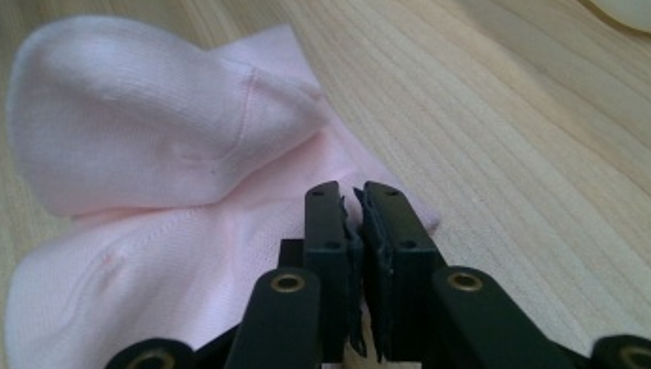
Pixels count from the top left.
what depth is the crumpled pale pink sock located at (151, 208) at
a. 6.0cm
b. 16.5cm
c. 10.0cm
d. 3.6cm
c.
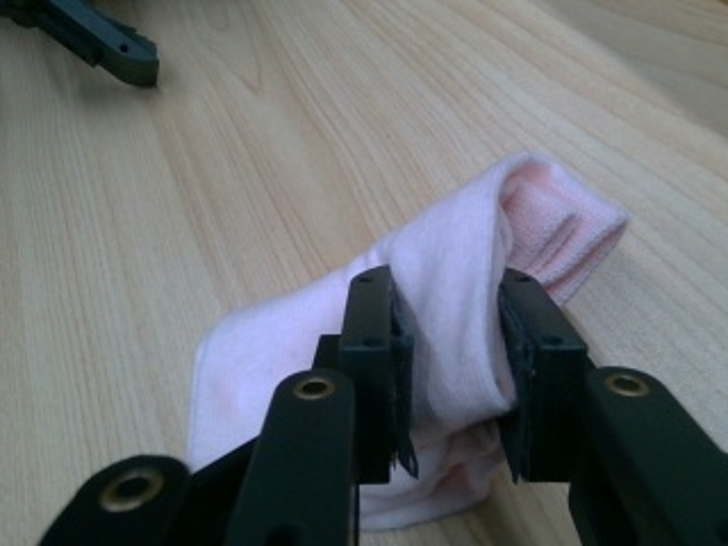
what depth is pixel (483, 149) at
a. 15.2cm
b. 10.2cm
a.
